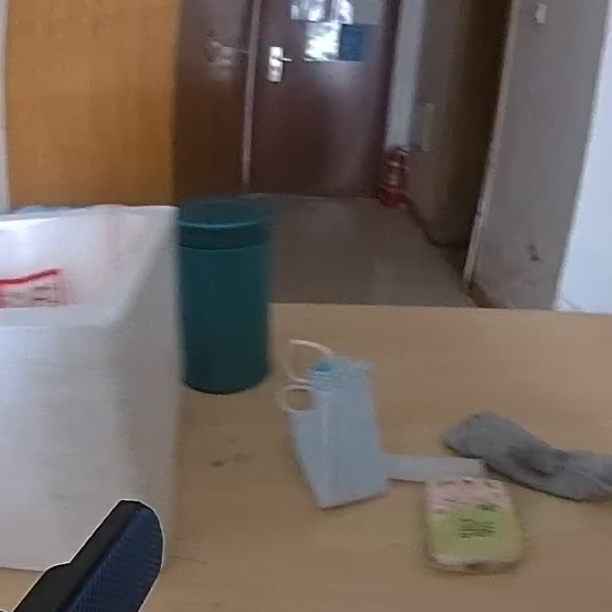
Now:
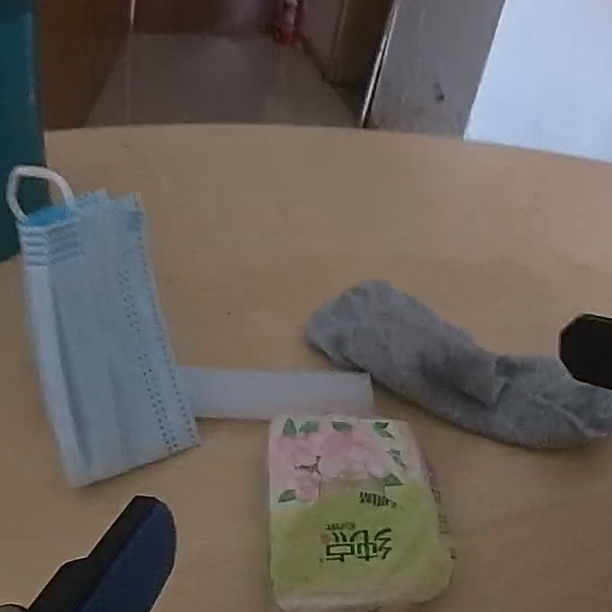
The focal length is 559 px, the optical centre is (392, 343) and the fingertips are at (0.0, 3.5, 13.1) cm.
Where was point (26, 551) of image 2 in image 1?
[293, 540]
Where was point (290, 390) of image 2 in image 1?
[438, 466]
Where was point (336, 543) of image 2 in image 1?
[465, 529]
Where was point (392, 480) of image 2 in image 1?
[495, 506]
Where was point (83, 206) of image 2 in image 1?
[339, 365]
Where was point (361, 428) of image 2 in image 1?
[478, 482]
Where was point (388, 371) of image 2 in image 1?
[492, 457]
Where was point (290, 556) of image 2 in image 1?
[442, 535]
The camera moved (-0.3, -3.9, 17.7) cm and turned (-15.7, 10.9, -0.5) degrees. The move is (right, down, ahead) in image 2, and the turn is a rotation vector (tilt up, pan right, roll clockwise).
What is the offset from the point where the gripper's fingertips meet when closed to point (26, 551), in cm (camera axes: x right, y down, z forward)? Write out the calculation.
In image 1: (293, 540)
Lens distortion: too large to triangulate
Depth by eye ~ 14.3 cm
Right of the camera ~ -11.9 cm
Down from the camera ~ 6.7 cm
From the fingertips = (right, down, depth) - fingertips = (-11.9, 6.7, 14.3) - (0.0, 3.5, 13.1) = (-11.9, 3.2, 1.2) cm
Between the fingers? no
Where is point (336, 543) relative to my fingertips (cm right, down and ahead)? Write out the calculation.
In image 1: (465, 529)
Lens distortion: small
Corrected for the turn = (465, 529) rotated by (15.7, -10.9, 0.5) degrees = (356, 369)
Parallax in y = 369 - 543 = -174 px
Pixels from centre = 369 - 343 = 26 px
Depth = (focal length * move down - pixels from centre * move ahead) / parallax = (559 * (-3.9) - 26 * 17.7) / (-174) = (-2180.1 - 460.2) / (-174) = -2640.3 / (-174) = 15.2 cm
Right of the camera ~ -1.6 cm
Down from the camera ~ 5.7 cm
From the fingertips = (right, down, depth) - fingertips = (-1.6, 5.7, 15.2) - (0.0, 3.5, 13.1) = (-1.6, 2.2, 2.1) cm
Between the fingers? no
